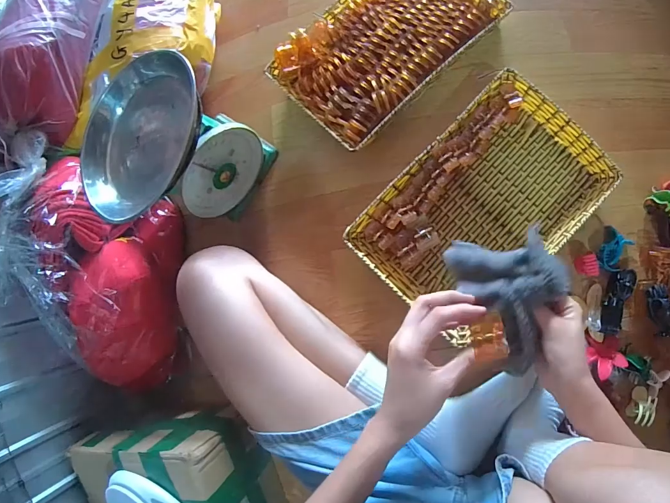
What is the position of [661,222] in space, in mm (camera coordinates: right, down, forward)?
(441, -55, 404)

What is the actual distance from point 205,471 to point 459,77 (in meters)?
0.624

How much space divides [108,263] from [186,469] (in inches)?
11.40

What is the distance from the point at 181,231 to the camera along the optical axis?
61.7 cm

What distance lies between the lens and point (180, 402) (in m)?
0.621

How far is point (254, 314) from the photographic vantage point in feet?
1.523

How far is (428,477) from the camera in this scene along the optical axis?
401 millimetres

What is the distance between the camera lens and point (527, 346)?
346mm

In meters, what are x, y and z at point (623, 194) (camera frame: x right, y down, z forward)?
(0.390, -0.093, 0.433)

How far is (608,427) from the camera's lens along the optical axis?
0.290 meters

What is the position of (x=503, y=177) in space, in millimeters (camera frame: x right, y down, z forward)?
(221, -105, 486)

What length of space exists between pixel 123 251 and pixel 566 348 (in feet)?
1.884

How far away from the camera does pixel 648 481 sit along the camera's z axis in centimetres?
15.7

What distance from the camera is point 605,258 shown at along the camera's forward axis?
0.422m

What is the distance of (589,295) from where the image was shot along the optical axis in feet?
1.462

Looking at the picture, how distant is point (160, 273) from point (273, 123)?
0.930 ft
